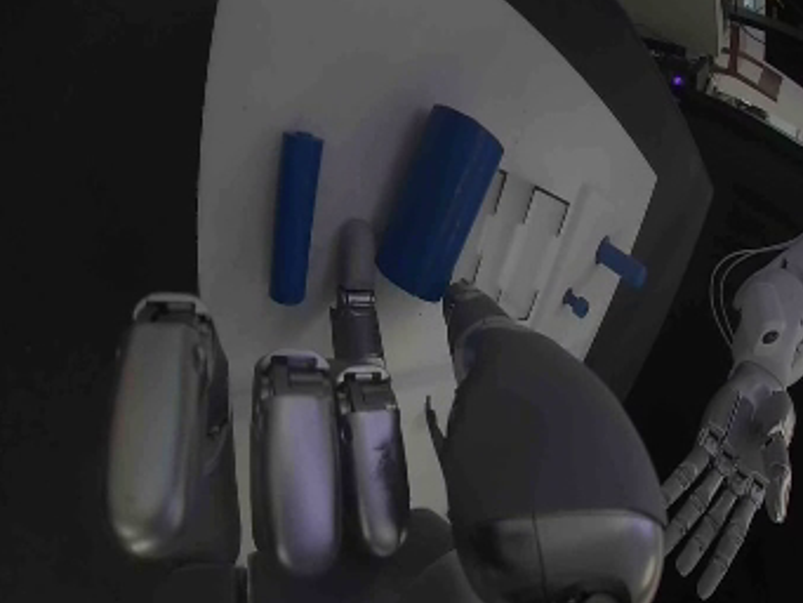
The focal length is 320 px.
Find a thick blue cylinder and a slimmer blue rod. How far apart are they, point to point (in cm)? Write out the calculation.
Thick blue cylinder: at (436, 203), depth ≈ 11.3 cm
Slimmer blue rod: at (295, 213), depth ≈ 10.3 cm
Offset in the image plane ≈ 5.0 cm
Depth offset = 11.3 - 10.3 = 1.0 cm
Distance = √(offset in the image plane² + depth offset²) = √(5.0² + 1.0²) = 5.1 cm
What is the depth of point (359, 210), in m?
0.12
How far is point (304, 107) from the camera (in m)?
0.10
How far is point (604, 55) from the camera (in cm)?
15.8
